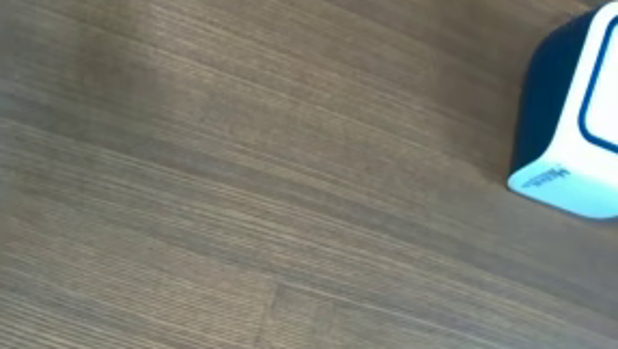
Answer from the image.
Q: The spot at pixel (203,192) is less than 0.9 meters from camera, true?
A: Yes.
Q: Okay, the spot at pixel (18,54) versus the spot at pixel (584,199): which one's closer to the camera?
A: The spot at pixel (18,54).
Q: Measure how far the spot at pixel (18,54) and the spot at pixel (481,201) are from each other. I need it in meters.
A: ~0.301 meters.
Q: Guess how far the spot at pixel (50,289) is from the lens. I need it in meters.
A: ~0.364 meters.
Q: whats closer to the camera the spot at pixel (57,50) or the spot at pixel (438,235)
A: The spot at pixel (57,50).
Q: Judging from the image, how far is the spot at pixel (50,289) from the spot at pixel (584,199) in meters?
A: ~0.334 meters.
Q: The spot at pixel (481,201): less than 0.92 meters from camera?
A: Yes.
